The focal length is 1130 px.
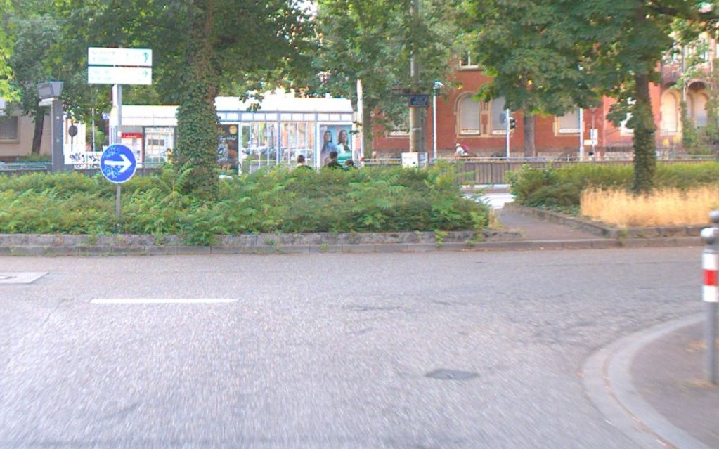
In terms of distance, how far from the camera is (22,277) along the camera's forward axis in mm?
13400

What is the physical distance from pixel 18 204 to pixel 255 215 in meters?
3.76

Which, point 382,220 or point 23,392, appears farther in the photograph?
point 382,220

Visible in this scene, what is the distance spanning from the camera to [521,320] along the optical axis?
10234mm

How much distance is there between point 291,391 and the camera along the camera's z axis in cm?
706

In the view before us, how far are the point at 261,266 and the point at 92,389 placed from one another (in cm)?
771

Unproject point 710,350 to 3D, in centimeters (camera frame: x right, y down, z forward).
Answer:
(252, 86, 847)

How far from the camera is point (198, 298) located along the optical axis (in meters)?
11.3

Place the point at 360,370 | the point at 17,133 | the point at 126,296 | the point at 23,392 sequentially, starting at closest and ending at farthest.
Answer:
the point at 23,392 → the point at 360,370 → the point at 126,296 → the point at 17,133

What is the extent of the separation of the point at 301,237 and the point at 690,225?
6.57 metres

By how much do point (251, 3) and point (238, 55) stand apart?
45.9 inches

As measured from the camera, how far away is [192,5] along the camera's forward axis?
19475 millimetres

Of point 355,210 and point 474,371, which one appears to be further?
point 355,210

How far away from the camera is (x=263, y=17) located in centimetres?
2229

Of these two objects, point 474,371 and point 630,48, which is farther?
point 630,48

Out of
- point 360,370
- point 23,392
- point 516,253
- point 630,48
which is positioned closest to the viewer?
point 23,392

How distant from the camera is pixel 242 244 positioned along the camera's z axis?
57.0 ft

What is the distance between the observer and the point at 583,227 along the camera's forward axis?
20205 millimetres

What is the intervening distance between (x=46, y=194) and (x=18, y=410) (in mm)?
14555

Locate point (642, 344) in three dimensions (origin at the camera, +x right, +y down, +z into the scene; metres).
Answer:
(2.16, 0.87, 9.00)

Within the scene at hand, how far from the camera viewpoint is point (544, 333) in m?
9.58

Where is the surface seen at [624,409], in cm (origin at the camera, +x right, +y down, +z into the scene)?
(154, 103, 688)

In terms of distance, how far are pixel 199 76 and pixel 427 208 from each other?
458 cm
